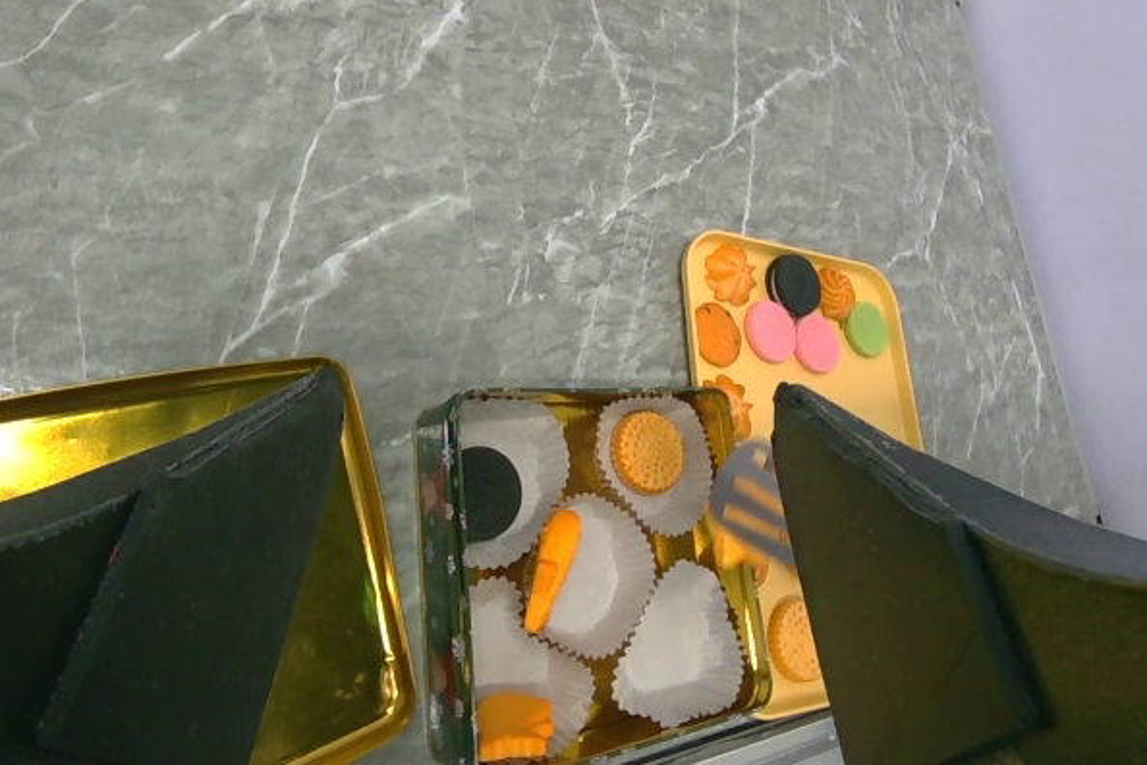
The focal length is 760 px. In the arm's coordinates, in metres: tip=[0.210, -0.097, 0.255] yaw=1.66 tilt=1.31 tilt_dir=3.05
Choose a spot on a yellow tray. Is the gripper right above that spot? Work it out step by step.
Yellow tray: at (344, 682)
Where the gripper would land: (282, 508)
Error right in the picture ≈ 0.037 m
Error up in the picture ≈ -0.074 m
Picture right, in the arm's axes = (cos(yaw), sin(yaw)) = (cos(1.66), sin(1.66)) = (-0.089, 0.996)
Picture up, in the arm's axes = (-sin(yaw), cos(yaw)) = (-0.996, -0.089)
Move = error right × picture right + error up × picture up = 0.037 × (-0.089, 0.996) + (-0.074) × (-0.996, -0.089) = (0.070, 0.043) m
Goal = tip + move = (0.210, -0.097) + (0.070, 0.043) = (0.280, -0.054) m
Length of the move = √(0.070² + 0.043²) = 0.082 m
Lined up (within 0.02 m)? 0.082 ≥ 0.02, so no
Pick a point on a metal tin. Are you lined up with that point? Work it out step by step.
Metal tin: at (611, 735)
Where the gripper would land: (282, 508)
Error right in the picture ≈ 0.159 m
Error up in the picture ≈ -0.099 m
Picture right, in the arm's axes = (cos(yaw), sin(yaw)) = (cos(1.66), sin(1.66)) = (-0.089, 0.996)
Picture up, in the arm's axes = (-sin(yaw), cos(yaw)) = (-0.996, -0.089)
Move = error right × picture right + error up × picture up = 0.159 × (-0.089, 0.996) + (-0.099) × (-0.996, -0.089) = (0.084, 0.167) m
Goal = tip + move = (0.210, -0.097) + (0.084, 0.167) = (0.294, 0.070) m
Length of the move = √(0.084² + 0.167²) = 0.187 m
Lined up (within 0.02 m)? 0.187 ≥ 0.02, so no
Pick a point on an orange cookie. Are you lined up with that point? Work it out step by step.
Orange cookie: at (713, 321)
Where the gripper would land: (282, 508)
Error right in the picture ≈ 0.254 m
Error up in the picture ≈ 0.139 m
Picture right, in the arm's axes = (cos(yaw), sin(yaw)) = (cos(1.66), sin(1.66)) = (-0.089, 0.996)
Picture up, in the arm's axes = (-sin(yaw), cos(yaw)) = (-0.996, -0.089)
Move = error right × picture right + error up × picture up = 0.254 × (-0.089, 0.996) + 0.139 × (-0.996, -0.089) = (-0.161, 0.241) m
Goal = tip + move = (0.210, -0.097) + (-0.161, 0.241) = (0.049, 0.144) m
Length of the move = √((-0.161)² + 0.241²) = 0.290 m
Lined up (within 0.02 m)? 0.290 ≥ 0.02, so no
